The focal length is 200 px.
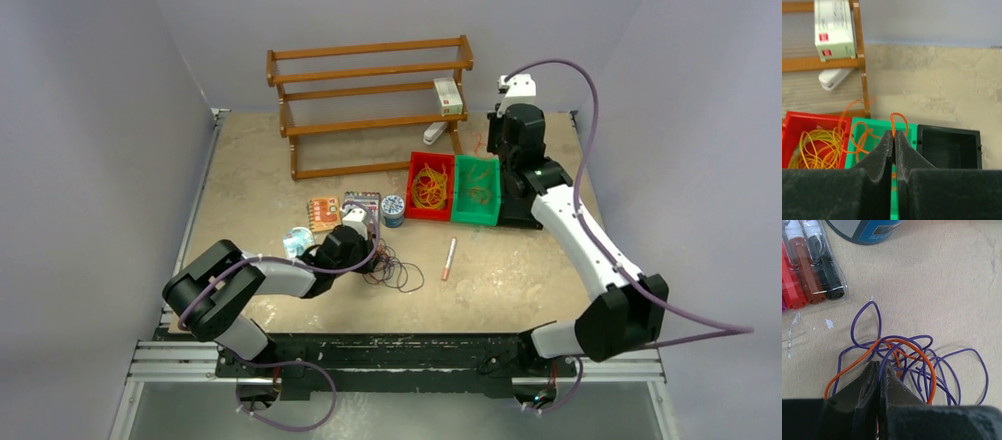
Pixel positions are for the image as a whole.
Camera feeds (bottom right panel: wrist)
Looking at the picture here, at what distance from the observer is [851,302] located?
148 millimetres

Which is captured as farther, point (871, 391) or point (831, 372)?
point (831, 372)

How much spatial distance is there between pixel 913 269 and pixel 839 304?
7.3cm

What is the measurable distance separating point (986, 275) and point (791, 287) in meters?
0.192

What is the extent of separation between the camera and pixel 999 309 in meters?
0.220

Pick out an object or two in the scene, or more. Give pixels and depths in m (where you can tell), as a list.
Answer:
- cables [913,357]
- worktop [951,280]: 0.191 m

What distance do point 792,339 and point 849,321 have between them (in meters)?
0.041

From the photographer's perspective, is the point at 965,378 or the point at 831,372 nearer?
the point at 831,372

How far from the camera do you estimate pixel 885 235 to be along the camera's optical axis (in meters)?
0.147

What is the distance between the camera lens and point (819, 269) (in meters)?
0.126

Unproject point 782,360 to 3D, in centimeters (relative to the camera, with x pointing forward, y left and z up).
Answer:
(12.7, 7.1, -2.0)

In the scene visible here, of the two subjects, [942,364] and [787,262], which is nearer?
[787,262]

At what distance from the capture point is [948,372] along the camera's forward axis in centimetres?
18.5

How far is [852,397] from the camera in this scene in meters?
0.078

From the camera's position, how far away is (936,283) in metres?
0.183

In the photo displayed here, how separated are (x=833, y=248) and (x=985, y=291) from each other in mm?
160

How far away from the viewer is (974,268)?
205 mm

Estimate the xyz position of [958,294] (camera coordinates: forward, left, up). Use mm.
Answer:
(195, -66, 35)
